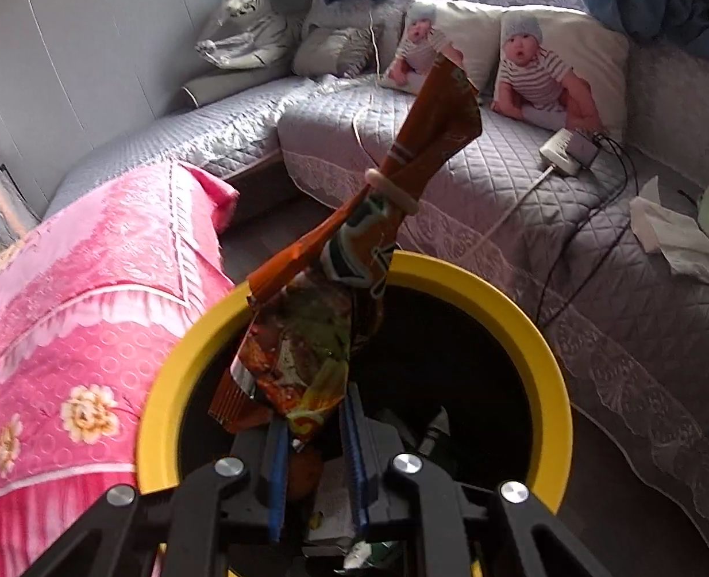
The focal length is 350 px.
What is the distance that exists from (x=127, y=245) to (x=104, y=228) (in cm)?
6.6

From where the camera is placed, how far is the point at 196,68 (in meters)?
1.599

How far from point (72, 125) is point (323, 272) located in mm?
2133

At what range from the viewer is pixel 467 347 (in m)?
0.256

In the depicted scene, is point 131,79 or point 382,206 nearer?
point 382,206

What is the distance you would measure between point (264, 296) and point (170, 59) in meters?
2.121

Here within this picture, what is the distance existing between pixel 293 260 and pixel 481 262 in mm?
539

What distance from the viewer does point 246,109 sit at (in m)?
1.158

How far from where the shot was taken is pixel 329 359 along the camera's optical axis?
11.0 cm

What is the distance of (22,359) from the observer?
22.1 centimetres

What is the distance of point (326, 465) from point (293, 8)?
2.178 meters

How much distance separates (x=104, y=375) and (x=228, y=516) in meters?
0.215

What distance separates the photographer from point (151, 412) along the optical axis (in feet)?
0.651

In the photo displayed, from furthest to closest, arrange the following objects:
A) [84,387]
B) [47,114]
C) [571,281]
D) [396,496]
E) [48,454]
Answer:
[47,114]
[571,281]
[84,387]
[48,454]
[396,496]

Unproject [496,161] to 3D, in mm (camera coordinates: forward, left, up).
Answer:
(586, -266, 233)

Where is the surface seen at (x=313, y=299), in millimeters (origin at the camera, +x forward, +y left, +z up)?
(108, 13, -3)

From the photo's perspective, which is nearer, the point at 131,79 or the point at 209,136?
the point at 209,136

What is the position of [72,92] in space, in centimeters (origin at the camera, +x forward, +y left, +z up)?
(121.9, 145.6, 110.5)

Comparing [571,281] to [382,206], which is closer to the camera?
[382,206]

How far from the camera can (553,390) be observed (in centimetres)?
18.2

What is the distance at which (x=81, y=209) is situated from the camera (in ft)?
1.441

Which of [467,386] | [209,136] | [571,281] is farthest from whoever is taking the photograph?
[209,136]

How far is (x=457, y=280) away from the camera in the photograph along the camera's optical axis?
0.255 meters
